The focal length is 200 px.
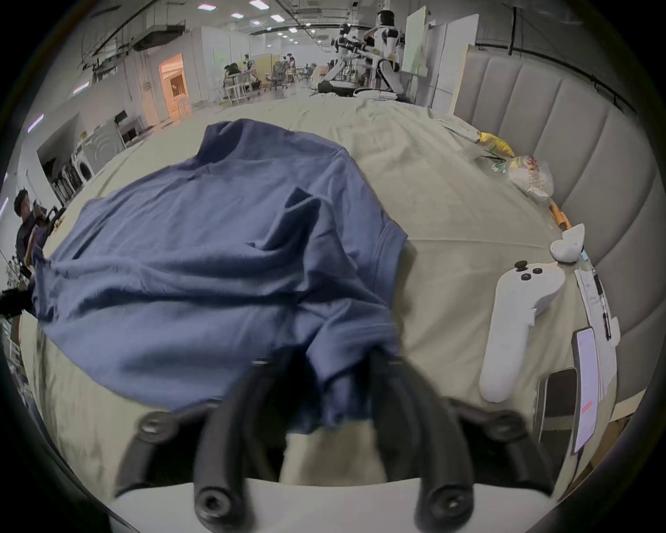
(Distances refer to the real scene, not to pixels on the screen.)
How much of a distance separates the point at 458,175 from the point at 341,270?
0.258 metres

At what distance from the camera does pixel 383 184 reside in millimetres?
205

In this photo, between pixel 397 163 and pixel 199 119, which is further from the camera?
pixel 199 119

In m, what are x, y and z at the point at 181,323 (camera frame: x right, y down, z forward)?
(-0.102, 0.038, 0.103)

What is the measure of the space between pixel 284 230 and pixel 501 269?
0.642 feet

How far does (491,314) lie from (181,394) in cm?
23.6

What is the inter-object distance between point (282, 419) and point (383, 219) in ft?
0.498

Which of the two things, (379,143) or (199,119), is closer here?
(379,143)

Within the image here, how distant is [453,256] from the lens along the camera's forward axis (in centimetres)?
15.3

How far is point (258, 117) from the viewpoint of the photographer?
0.394 m

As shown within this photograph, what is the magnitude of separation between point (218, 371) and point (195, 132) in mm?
625

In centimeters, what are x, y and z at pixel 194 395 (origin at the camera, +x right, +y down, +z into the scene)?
(-8.8, 8.2, 8.7)

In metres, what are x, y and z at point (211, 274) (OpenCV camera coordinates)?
(-0.079, 0.005, 0.112)

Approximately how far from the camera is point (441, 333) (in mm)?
117

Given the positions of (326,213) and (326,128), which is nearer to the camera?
(326,213)

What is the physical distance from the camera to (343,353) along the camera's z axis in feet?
0.308

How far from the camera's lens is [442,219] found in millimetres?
177

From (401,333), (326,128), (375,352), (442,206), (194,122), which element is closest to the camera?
(375,352)

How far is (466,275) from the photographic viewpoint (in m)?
0.142

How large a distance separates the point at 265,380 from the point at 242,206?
16.6 cm

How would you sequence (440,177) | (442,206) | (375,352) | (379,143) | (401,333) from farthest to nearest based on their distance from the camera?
(379,143) > (440,177) > (442,206) > (401,333) > (375,352)

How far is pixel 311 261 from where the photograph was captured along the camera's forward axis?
0.335ft

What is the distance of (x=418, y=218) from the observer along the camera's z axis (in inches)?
6.95
